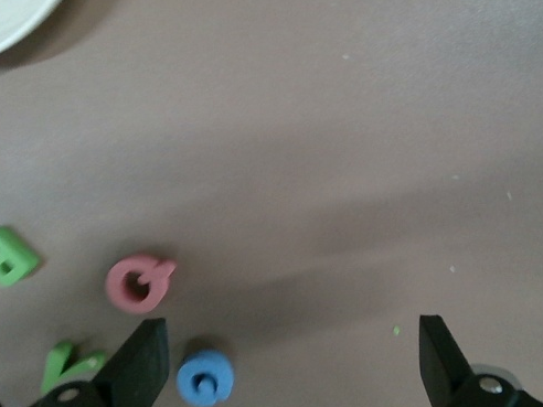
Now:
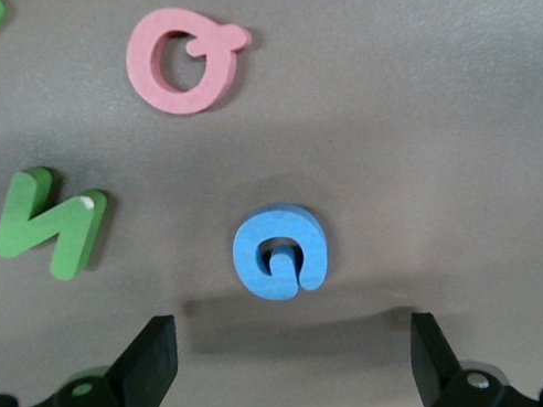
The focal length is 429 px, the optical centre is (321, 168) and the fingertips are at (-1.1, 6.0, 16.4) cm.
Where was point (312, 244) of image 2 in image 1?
[220, 375]
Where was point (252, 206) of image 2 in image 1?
[186, 353]
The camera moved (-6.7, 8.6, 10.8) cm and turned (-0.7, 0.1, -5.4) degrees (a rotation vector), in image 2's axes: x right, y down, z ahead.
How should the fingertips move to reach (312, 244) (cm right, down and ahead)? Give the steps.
In image 1: (220, 375)
Lens distortion: small
With the camera's turn undone = (220, 375) rotated by (0.7, -0.1, 5.4) degrees = (201, 358)
Disparity in y = 358 - 244 = 114 px
Pixels from centre = 358 - 168 = 190 px
Depth = (focal length * move down - pixels from centre * move ahead) / disparity = (429 * 8.6 - 190 * 10.8) / 114 = (3689.4 - 2052) / 114 = 1637.4 / 114 = 14.4 cm
Right of the camera = (x - centre x) * depth / focal length = (312 - 321) * 14.4 / 429 = -0.3 cm
Down from the camera = (y - centre y) * depth / focal length = (244 - 168) * 14.4 / 429 = 2.6 cm
From the fingertips = (right, down, depth) - fingertips = (-0.3, 2.6, 14.4) - (-1.1, 6.0, 16.4) = (0.8, -3.4, -2.0) cm
Between the fingers? no
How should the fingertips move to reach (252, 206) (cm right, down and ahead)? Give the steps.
In image 1: (186, 353)
Lens distortion: small
With the camera's turn undone = (186, 353) rotated by (0.7, -0.1, 5.4) degrees = (169, 333)
Disparity in y = 333 - 206 = 127 px
Pixels from centre = 333 - 168 = 165 px
Depth = (focal length * move down - pixels from centre * move ahead) / disparity = (429 * 8.6 - 165 * 10.8) / 127 = (3689.4 - 1782) / 127 = 1907.4 / 127 = 15.0 cm
Right of the camera = (x - centre x) * depth / focal length = (252 - 321) * 15.0 / 429 = -2.4 cm
Down from the camera = (y - centre y) * depth / focal length = (206 - 168) * 15.0 / 429 = 1.3 cm
From the fingertips = (right, down, depth) - fingertips = (-2.4, 1.3, 15.0) - (-1.1, 6.0, 16.4) = (-1.3, -4.7, -1.4) cm
Between the fingers? no
